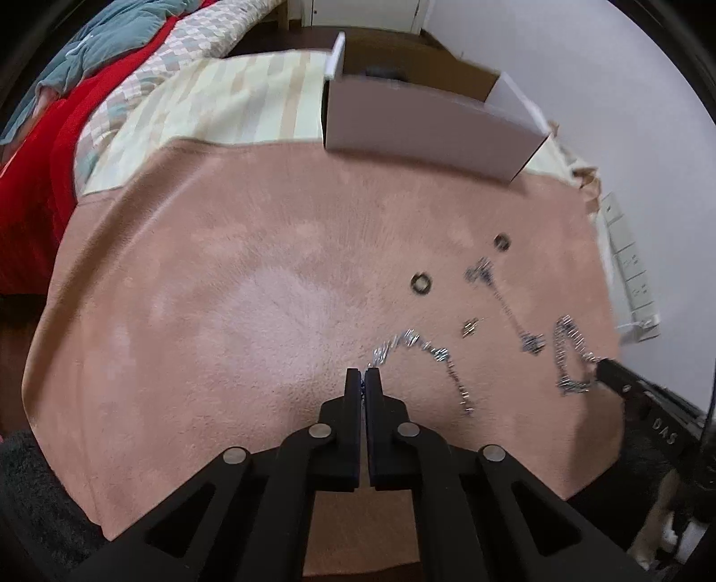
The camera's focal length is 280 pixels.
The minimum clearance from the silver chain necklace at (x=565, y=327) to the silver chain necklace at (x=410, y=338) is 0.085 meters.
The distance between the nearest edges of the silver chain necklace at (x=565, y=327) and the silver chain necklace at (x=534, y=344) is 0.013 meters.
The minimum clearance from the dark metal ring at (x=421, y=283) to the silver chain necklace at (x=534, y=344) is 0.029 meters.
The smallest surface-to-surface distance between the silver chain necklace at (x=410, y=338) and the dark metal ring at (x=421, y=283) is 0.025 meters.
